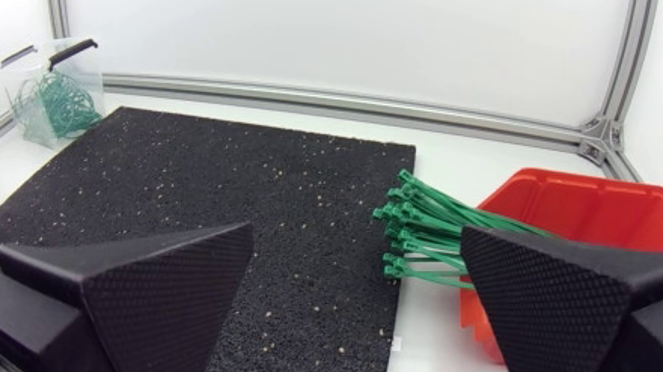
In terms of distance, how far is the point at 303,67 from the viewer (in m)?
0.613

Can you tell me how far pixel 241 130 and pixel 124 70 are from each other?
0.481 m

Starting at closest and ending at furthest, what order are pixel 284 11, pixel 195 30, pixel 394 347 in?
pixel 394 347
pixel 284 11
pixel 195 30

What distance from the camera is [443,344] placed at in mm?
274

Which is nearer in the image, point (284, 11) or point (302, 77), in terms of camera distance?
point (284, 11)

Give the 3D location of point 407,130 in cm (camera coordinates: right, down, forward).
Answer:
(13.1, -9.5, 57.4)

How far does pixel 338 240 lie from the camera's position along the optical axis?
36.3 centimetres

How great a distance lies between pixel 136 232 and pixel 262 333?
20.0 centimetres

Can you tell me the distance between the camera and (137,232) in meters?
0.358

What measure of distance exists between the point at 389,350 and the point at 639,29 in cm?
60.8

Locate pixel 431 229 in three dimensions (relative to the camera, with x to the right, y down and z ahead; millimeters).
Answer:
(81, 37, 272)

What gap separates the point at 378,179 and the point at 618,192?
0.292 m

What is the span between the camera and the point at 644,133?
0.385 metres

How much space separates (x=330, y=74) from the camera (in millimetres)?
610

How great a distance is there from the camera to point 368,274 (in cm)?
32.6

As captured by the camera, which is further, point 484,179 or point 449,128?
point 449,128

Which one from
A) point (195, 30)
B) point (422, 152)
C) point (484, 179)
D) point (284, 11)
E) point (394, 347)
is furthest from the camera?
point (195, 30)

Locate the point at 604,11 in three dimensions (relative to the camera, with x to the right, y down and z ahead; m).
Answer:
(0.464, -0.284, 0.386)

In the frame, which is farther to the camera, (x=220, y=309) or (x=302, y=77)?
(x=302, y=77)

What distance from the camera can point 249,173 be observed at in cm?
45.1

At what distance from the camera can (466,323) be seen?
234 mm

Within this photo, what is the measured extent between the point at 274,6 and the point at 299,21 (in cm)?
5.5

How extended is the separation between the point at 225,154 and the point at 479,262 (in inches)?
17.69
